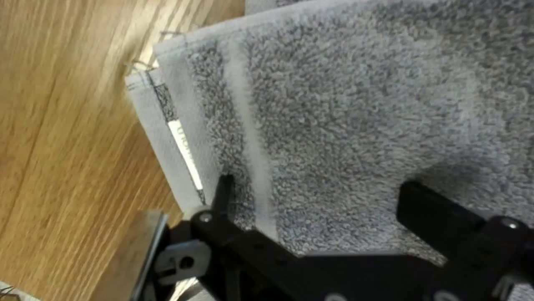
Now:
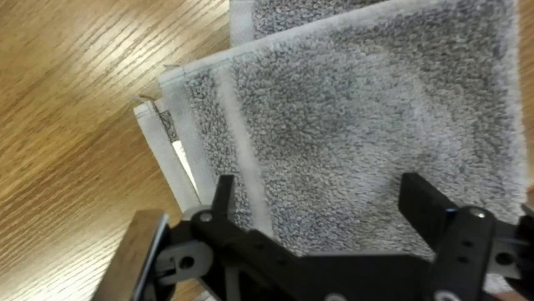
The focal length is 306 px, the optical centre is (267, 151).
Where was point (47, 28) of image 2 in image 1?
out of view
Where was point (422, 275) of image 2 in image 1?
on the gripper
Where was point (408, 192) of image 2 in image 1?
on the gripper
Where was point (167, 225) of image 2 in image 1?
on the gripper
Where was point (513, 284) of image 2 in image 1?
on the gripper
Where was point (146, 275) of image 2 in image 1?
on the gripper
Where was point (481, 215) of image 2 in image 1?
on the gripper
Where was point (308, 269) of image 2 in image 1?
on the gripper
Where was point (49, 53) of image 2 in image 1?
out of view
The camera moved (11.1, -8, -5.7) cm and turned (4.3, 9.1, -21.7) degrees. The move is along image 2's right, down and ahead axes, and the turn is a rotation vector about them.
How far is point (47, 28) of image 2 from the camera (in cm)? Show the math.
Match in image 1: out of view, so can't triangulate
Estimated depth ≈ 17.5 cm
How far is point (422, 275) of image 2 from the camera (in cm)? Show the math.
Match in image 1: it moves with the camera, so can't triangulate
Estimated depth ≈ 8.7 cm
